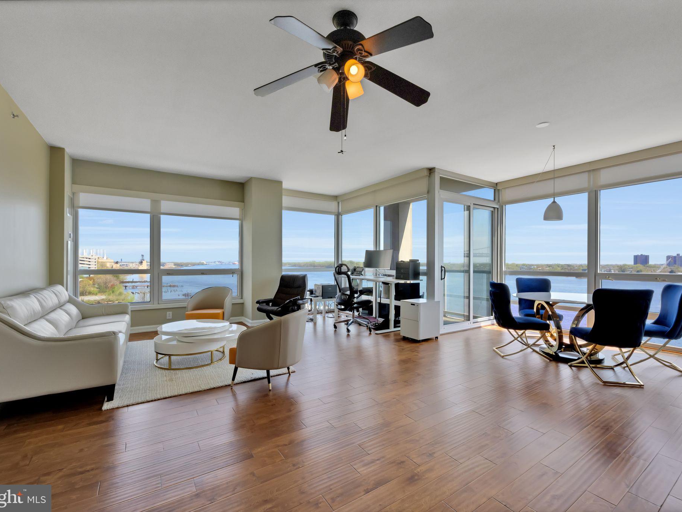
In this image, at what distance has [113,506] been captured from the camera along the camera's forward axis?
5.61 ft

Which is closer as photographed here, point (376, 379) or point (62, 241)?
point (376, 379)

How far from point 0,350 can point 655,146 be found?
7.57 meters

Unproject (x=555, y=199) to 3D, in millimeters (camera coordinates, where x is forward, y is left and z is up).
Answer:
(5588, -3841, 1003)

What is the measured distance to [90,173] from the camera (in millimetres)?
5388

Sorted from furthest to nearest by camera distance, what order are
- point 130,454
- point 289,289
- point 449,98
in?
point 289,289, point 449,98, point 130,454

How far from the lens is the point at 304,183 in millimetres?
6868

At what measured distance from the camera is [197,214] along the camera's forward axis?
6389mm

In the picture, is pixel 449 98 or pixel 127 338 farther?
pixel 127 338

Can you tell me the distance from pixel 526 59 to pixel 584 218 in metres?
3.85

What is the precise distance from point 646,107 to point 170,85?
184 inches

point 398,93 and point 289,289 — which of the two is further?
point 289,289

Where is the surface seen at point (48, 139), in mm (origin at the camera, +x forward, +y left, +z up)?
(4391, 3858, 1544)

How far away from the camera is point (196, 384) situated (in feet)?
11.0

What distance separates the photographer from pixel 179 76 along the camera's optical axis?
2831 mm

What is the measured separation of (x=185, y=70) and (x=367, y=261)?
4.70m

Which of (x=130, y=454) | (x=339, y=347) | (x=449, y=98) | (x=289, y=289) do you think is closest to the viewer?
(x=130, y=454)

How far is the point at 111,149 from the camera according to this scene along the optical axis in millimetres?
4802

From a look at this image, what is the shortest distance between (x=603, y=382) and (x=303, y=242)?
599 cm

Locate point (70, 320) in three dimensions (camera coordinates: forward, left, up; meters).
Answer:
(3.87, 3.15, -0.76)

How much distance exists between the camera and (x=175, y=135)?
4187 mm

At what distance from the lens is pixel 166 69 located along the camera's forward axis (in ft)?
8.96

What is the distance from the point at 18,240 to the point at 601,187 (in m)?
7.76
